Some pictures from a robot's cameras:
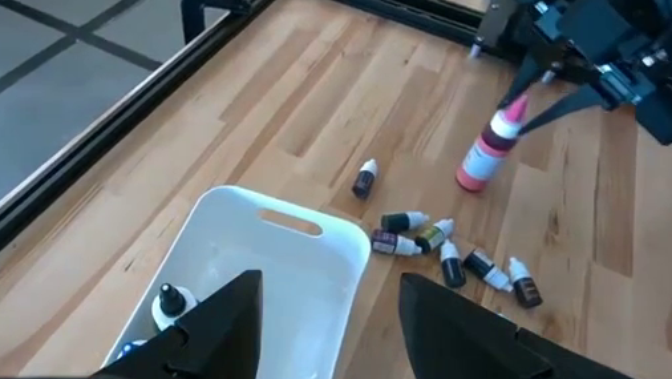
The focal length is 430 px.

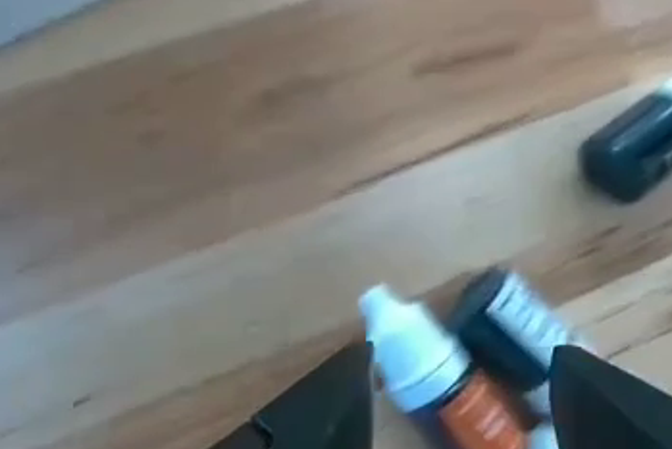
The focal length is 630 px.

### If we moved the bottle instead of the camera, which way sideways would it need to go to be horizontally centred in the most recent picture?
Left.

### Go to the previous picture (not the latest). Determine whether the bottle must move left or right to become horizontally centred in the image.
Left.

